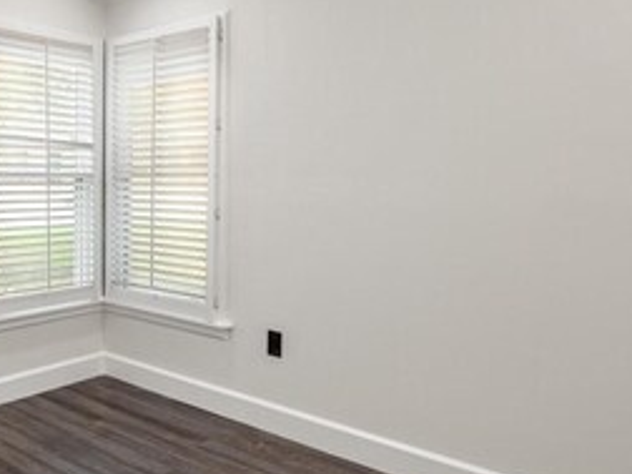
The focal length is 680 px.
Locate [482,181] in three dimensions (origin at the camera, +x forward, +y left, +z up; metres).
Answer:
(2.84, -0.58, 0.22)

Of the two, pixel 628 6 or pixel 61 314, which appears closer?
pixel 628 6

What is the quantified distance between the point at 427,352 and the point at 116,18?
8.18ft

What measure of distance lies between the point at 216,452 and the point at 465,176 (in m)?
1.58

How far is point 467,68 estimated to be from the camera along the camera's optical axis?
2.84 meters

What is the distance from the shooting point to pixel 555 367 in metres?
2.77

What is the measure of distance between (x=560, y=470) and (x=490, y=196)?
0.99 meters

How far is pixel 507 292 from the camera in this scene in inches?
111

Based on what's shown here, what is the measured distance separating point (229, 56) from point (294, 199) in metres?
0.81

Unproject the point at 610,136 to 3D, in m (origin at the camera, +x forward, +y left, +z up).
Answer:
(2.62, -0.93, 0.35)

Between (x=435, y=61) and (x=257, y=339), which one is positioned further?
(x=257, y=339)

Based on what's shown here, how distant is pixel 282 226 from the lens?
3.30m

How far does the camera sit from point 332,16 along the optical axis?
10.2 feet

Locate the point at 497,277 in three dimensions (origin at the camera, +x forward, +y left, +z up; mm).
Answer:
(2846, -627, -142)

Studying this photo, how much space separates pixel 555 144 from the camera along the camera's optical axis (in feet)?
8.89

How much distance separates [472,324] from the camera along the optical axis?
9.53ft

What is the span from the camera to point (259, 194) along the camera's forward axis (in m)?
3.35

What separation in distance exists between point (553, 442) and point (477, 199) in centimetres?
90

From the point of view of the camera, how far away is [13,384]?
3.42 metres

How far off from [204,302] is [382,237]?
104 centimetres

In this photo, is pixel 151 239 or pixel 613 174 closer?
pixel 613 174
